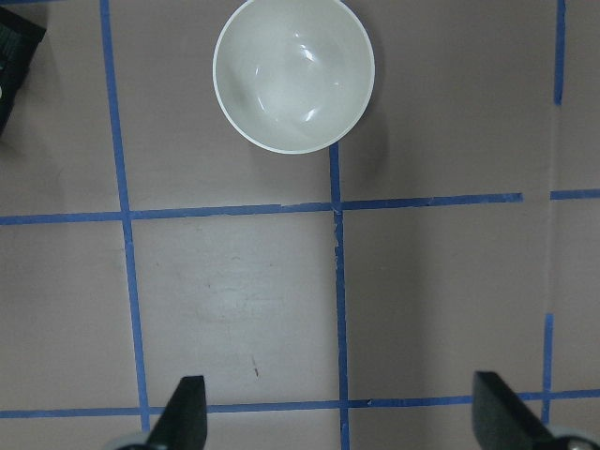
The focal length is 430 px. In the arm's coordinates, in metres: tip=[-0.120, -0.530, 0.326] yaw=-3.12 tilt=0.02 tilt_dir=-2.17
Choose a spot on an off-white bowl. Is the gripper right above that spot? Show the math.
Off-white bowl: pixel (292, 76)
Going straight down, the gripper lands at: (313, 248)
Offset right in the picture ≈ -0.018 m
Offset up in the picture ≈ 0.186 m
Picture right, in the arm's axes = (cos(yaw), sin(yaw)) = (cos(-3.12), sin(-3.12)) = (-1.000, -0.022)
Picture up, in the arm's axes = (-sin(yaw), cos(yaw)) = (0.022, -1.000)
Move = offset right · picture right + offset up · picture up = -0.018 · (-1.000, -0.022) + 0.186 · (0.022, -1.000) = (0.022, -0.186) m
New position = tip + move = (-0.120, -0.530) + (0.022, -0.186) = (-0.098, -0.716) m
Length of the move = √(0.022² + (-0.186)²) = 0.187 m
Lined up (within 0.02 m)? 0.187 ≥ 0.02, so no
